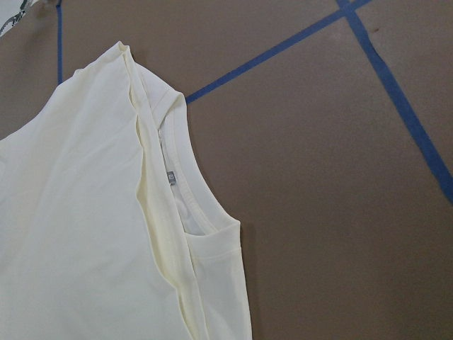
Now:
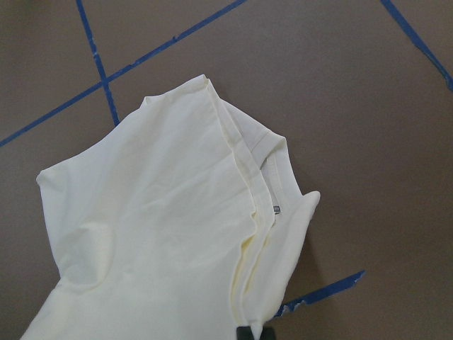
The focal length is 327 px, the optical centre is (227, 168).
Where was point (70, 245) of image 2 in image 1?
out of view
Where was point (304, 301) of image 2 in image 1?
out of view
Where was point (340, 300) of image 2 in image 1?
out of view
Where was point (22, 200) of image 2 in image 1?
out of view
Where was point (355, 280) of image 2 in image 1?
out of view
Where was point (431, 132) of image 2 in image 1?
out of view
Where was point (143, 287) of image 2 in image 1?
out of view
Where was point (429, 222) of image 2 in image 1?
out of view
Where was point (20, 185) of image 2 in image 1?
out of view
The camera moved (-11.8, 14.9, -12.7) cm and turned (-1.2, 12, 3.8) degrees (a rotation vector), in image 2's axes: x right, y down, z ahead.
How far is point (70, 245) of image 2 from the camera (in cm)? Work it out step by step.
Same point in image 1: out of view, so can't triangulate
Estimated depth ≈ 42.2 cm
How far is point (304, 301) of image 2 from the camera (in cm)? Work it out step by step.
Same point in image 1: out of view, so can't triangulate
Estimated depth ≈ 34.7 cm
